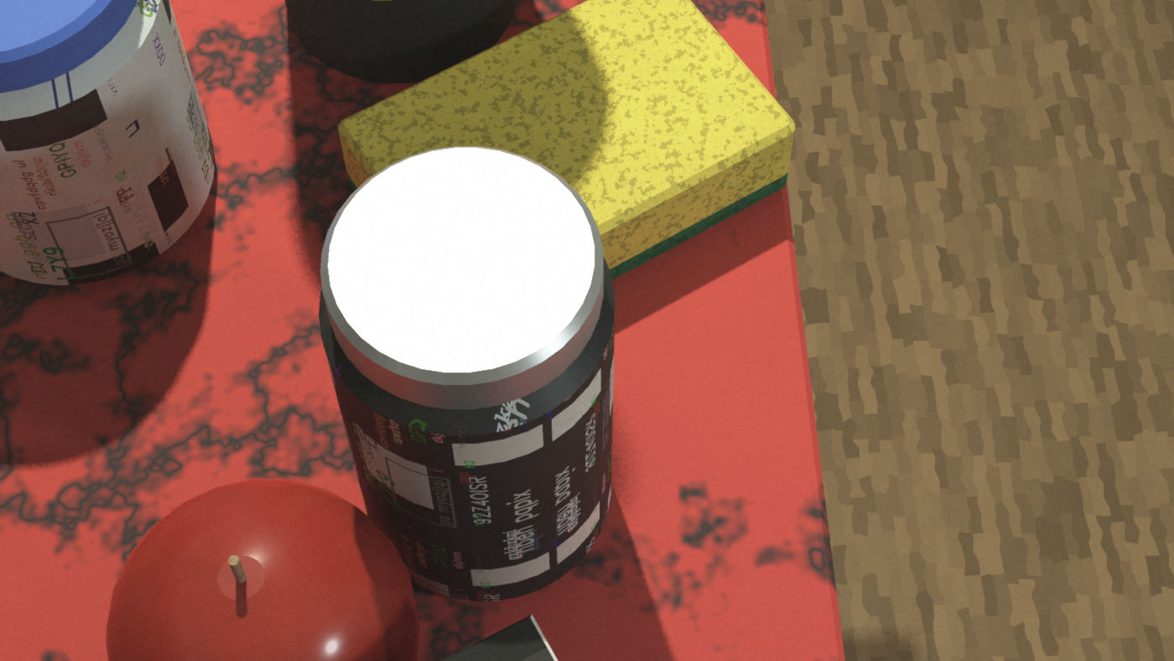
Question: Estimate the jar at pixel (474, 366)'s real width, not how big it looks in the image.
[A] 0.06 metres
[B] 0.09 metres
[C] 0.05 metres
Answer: A

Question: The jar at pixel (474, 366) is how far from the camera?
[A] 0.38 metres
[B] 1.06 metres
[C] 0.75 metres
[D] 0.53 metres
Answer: A

